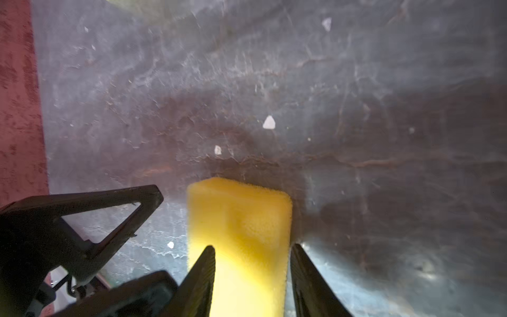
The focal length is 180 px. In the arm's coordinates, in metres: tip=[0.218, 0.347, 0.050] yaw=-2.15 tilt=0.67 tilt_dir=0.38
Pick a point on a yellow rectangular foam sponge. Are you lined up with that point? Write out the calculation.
Yellow rectangular foam sponge: pixel (241, 219)
Where the gripper would land if lowered vertically: (255, 248)
Error right in the picture ~ -0.009 m
Error up in the picture ~ 0.013 m
Picture right, in the arm's axes = (cos(yaw), sin(yaw)) = (cos(-2.15), sin(-2.15)) = (-0.547, -0.837)
Picture up, in the arm's axes = (-sin(yaw), cos(yaw)) = (0.837, -0.547)
Move = error right * picture right + error up * picture up = -0.009 * (-0.547, -0.837) + 0.013 * (0.837, -0.547) = (0.016, 0.000) m
Target = tip + move = (0.218, 0.347) + (0.016, 0.000) = (0.234, 0.347) m
Distance to move = sqrt(0.016**2 + 0.000**2) = 0.016 m
Lined up (within 0.02 m)? 0.016 < 0.02, so yes
